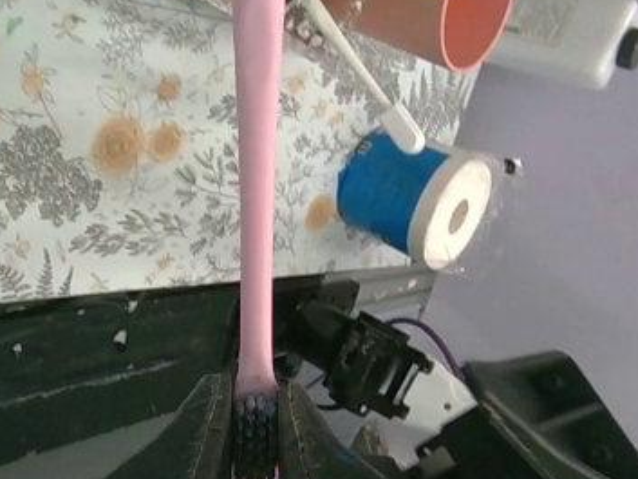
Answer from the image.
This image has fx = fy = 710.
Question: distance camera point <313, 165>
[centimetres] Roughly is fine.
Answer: 66

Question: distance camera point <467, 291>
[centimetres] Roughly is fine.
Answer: 93

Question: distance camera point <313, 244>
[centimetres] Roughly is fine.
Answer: 71

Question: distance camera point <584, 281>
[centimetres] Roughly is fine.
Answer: 84

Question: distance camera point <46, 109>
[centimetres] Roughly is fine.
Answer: 42

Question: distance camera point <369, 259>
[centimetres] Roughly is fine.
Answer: 81

